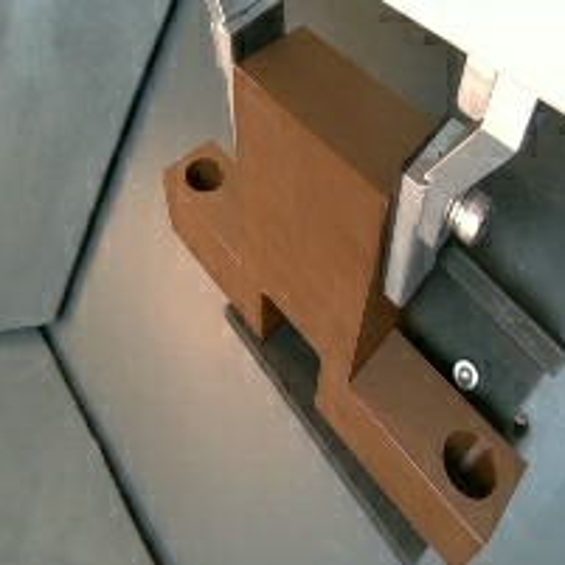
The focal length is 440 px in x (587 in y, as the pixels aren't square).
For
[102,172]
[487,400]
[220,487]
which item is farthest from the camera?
[102,172]

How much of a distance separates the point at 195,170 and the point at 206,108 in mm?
63

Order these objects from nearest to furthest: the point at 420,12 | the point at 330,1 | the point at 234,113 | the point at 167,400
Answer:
the point at 420,12 < the point at 234,113 < the point at 330,1 < the point at 167,400

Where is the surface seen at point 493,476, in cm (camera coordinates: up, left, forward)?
(-5.1, -7.4, 14.9)

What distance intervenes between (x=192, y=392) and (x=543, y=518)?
0.195 metres

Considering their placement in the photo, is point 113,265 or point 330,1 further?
point 113,265

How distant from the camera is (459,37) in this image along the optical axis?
72 millimetres

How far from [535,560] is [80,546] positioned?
266mm

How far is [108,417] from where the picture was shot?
320 millimetres

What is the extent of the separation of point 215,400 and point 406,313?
0.126 m

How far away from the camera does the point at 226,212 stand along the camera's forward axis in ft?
0.673

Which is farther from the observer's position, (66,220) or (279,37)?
(66,220)

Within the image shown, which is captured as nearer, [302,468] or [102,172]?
[302,468]

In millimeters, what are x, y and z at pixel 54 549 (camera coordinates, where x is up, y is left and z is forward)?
(-130, 147, 287)

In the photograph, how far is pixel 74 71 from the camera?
0.955ft

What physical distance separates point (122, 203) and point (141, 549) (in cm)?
17.6

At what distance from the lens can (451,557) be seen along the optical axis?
14.9 cm

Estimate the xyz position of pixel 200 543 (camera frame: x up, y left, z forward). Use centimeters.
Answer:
(-12.1, 5.0, 27.1)

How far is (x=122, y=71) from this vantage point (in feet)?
0.962

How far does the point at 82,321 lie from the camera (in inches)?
13.30

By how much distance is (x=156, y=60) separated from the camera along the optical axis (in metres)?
0.298

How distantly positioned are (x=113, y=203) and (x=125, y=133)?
0.038 m

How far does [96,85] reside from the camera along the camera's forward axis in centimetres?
29.5
